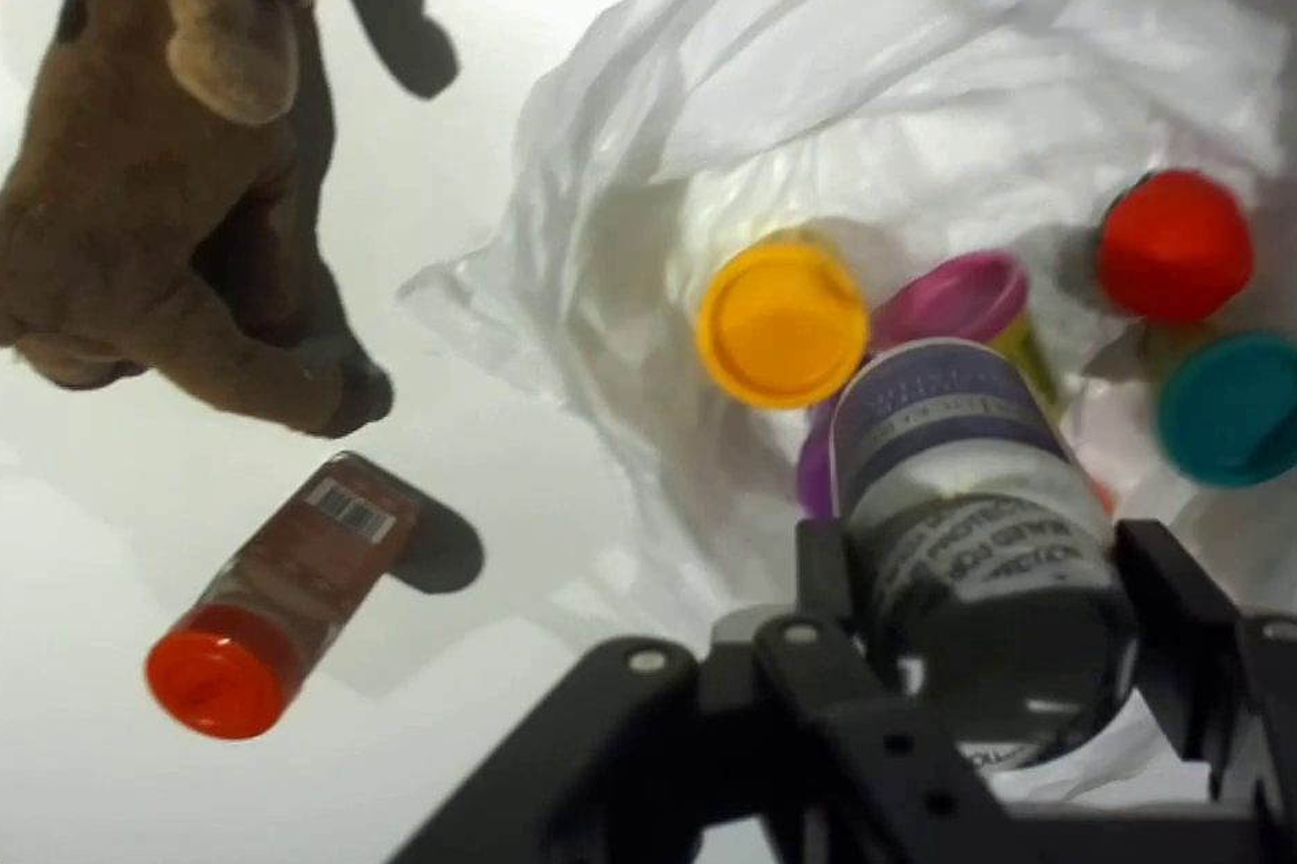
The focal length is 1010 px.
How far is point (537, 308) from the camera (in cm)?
28.1
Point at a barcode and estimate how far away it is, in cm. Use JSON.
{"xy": [351, 511], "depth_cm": 37.4}
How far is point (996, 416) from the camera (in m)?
0.168
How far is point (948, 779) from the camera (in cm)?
9.1
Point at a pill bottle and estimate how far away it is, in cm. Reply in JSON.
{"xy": [967, 478], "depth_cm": 15.3}
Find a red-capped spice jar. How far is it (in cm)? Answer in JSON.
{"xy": [289, 586], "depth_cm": 33.2}
